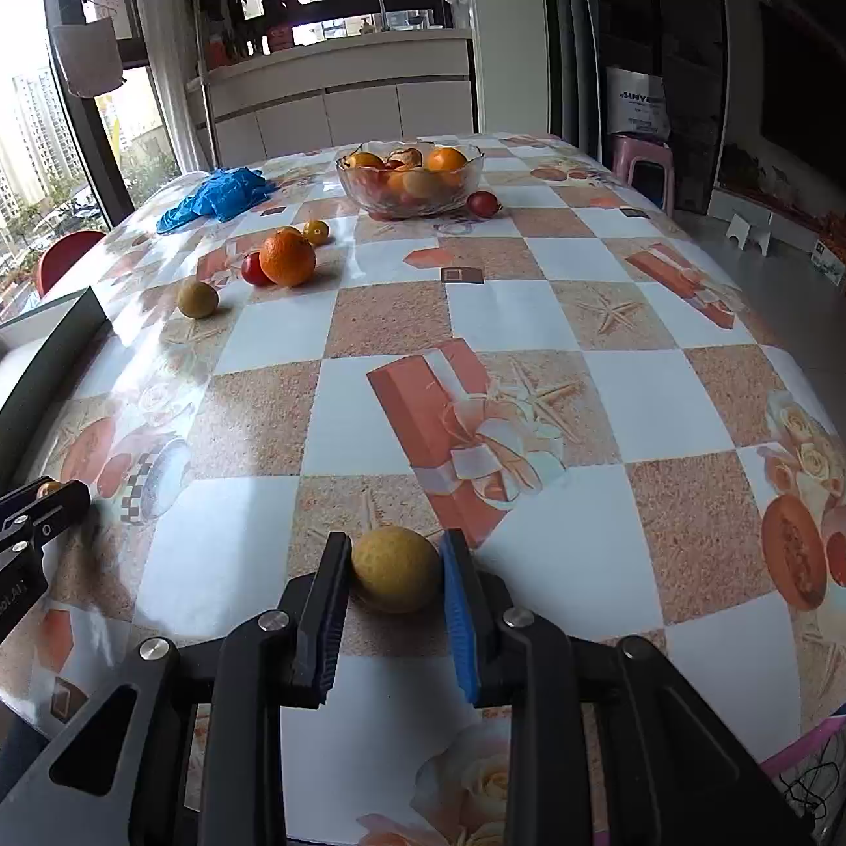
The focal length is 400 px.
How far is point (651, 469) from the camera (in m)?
0.133
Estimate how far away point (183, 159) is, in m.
1.205
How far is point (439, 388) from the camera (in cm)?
17.1
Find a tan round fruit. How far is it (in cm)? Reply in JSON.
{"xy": [198, 300], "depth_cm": 21.9}
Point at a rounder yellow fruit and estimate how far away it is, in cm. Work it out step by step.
Pixel: (397, 568)
Edge pixels: (397, 526), (397, 613)
Apparent size = 613 - 526 = 87 px
Real size ≈ 2.4 cm
Depth = focal length · real size / apparent size = 400 · 2.4 / 87 = 11.0 cm
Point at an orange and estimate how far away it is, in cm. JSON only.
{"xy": [285, 256], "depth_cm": 21.4}
